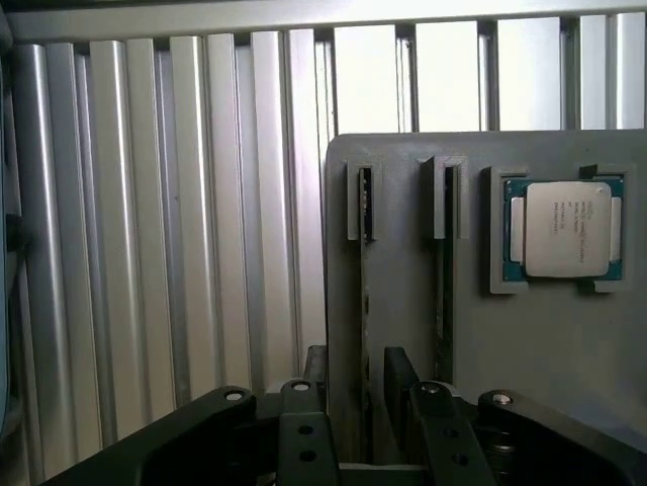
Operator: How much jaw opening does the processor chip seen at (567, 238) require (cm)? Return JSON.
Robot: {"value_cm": 3.8}
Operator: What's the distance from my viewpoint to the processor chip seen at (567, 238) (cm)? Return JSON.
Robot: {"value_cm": 17.4}
